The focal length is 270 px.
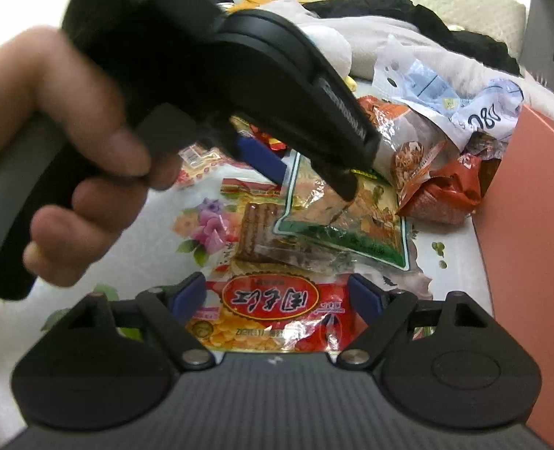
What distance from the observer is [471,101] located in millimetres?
297

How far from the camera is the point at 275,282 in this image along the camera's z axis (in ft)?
0.534

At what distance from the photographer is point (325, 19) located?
0.485 meters

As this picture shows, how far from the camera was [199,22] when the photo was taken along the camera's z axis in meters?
0.069

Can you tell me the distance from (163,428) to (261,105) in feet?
0.359

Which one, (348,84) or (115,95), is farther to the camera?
(348,84)

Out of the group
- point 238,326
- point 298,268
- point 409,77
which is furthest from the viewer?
point 409,77

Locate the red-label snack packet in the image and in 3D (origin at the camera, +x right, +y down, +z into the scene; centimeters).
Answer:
(272, 309), at (-0.2, 4.9, 15.0)

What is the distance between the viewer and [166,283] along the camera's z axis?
0.166m

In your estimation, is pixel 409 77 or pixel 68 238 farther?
pixel 409 77

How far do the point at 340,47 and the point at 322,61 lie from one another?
1.038 feet

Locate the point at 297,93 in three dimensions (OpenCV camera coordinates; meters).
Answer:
(0.007, -0.047, 0.089)

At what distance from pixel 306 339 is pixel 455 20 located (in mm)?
1904

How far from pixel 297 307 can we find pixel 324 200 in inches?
3.47

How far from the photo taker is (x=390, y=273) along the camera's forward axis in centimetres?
17.6

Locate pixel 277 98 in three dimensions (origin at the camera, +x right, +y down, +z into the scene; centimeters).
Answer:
(0.0, -4.8, 9.6)

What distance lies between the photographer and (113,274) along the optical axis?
0.168 m

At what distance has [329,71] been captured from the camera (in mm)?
91
